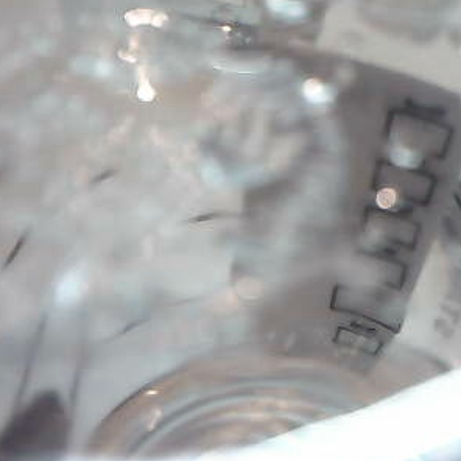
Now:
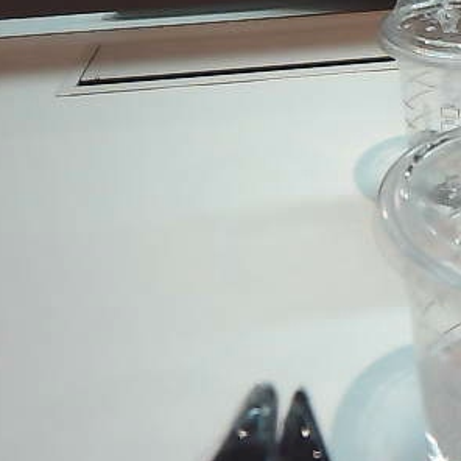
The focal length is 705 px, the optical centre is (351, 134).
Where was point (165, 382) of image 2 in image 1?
out of view
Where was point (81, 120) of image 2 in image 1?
out of view
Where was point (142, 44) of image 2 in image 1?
out of view
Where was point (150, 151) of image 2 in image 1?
out of view
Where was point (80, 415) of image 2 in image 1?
out of view
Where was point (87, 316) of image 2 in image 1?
out of view
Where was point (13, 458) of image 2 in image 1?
out of view
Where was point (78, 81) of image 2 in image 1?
out of view
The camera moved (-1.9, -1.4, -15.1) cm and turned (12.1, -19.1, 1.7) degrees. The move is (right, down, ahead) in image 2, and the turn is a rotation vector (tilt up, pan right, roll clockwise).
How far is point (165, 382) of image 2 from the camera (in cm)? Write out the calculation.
In image 1: out of view, so can't triangulate
Estimated depth ~ 31.3 cm
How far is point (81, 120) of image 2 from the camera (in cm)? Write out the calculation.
In image 1: out of view, so can't triangulate
Estimated depth ~ 54.1 cm
